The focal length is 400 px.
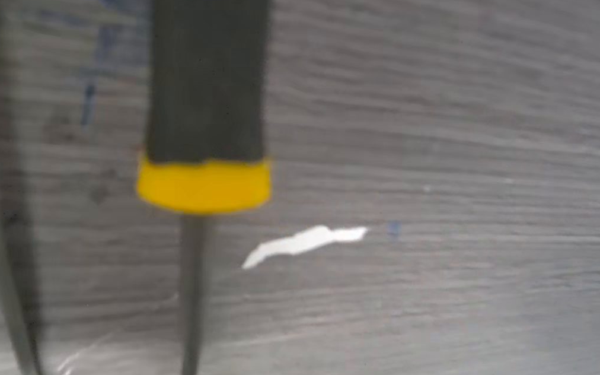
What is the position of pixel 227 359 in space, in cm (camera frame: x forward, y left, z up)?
(11.3, 2.1, -4.8)

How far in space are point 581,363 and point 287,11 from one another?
272 millimetres

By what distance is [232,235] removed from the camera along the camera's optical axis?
8.9cm

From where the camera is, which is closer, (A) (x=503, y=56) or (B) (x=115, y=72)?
(B) (x=115, y=72)

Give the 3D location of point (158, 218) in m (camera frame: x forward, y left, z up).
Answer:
(0.076, 0.029, -0.006)

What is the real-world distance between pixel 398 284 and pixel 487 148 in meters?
0.043

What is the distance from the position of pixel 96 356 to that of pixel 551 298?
0.178 m

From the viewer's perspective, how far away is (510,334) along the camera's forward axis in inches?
7.56

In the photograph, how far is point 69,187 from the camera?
0.064 metres

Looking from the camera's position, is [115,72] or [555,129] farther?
[555,129]

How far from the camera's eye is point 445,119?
10.1 cm

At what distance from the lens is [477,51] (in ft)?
0.311

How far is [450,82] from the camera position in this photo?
96 mm

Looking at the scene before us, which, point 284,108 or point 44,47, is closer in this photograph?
point 44,47

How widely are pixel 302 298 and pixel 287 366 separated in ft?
0.101

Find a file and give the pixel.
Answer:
(204,62)

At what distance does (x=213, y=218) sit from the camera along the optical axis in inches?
3.28

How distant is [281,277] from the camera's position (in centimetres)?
10.4
